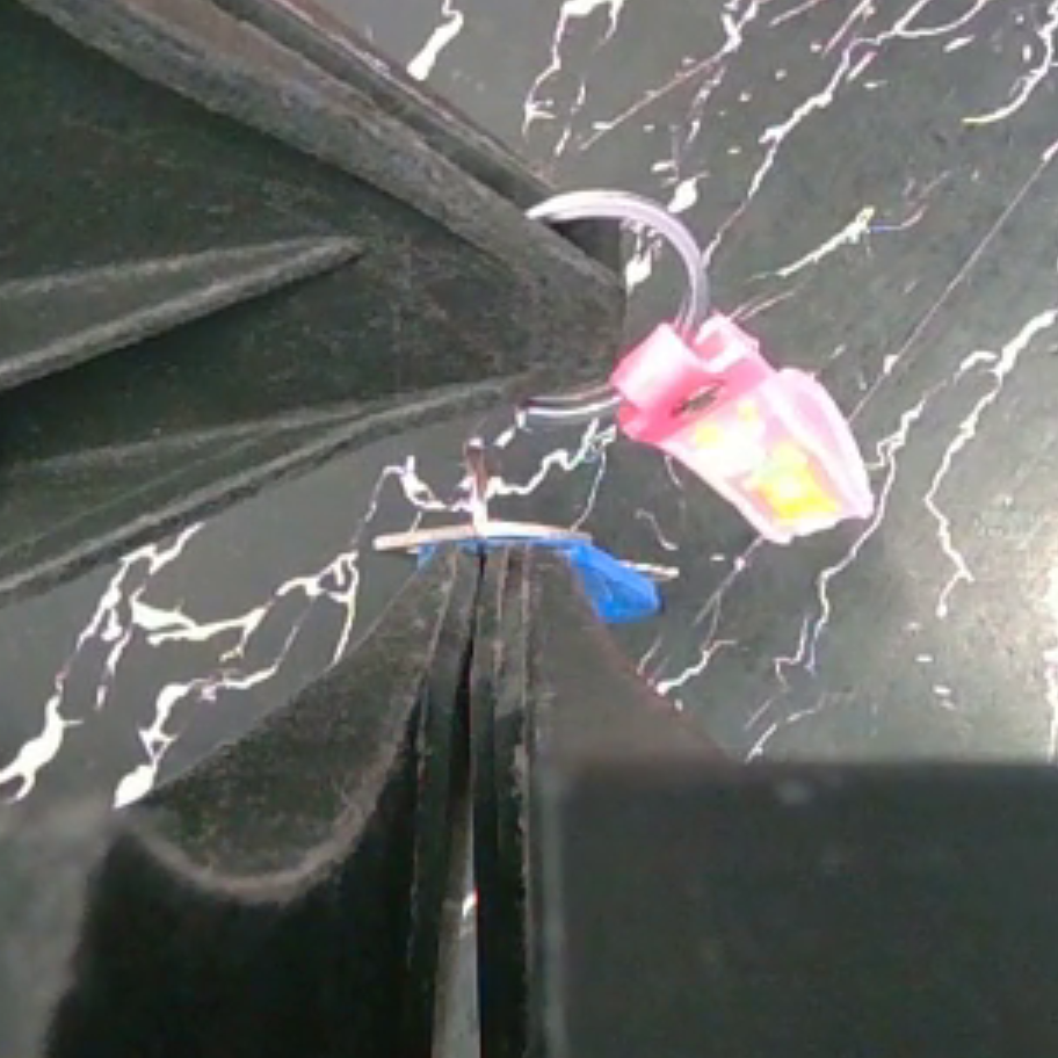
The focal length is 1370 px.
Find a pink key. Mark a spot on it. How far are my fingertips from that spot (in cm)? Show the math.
Where the fingertips would meet: at (484, 568), depth ≈ 14.9 cm
Pink key: at (760, 433), depth ≈ 17.4 cm
Ahead = object depth − fingertip depth = 17.4 − 14.9 = 2.5 cm
Right of the fingertips ≈ 3.4 cm
Down from the fingertips ≈ -1.4 cm
Distance = √(ahead² + right² + down²) = √(2.5² + 3.4² + (-1.4)²) = 4.4 cm
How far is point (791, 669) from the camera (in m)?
0.32
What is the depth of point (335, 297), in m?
0.13
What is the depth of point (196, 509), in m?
0.13
